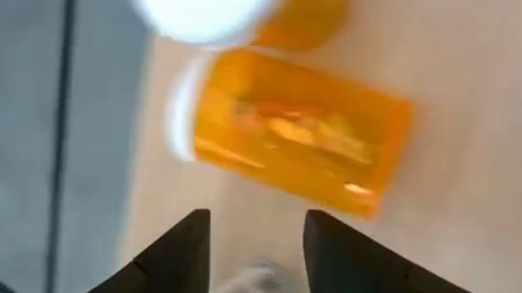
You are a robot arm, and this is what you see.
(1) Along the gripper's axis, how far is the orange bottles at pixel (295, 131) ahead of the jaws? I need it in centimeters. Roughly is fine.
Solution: 5cm
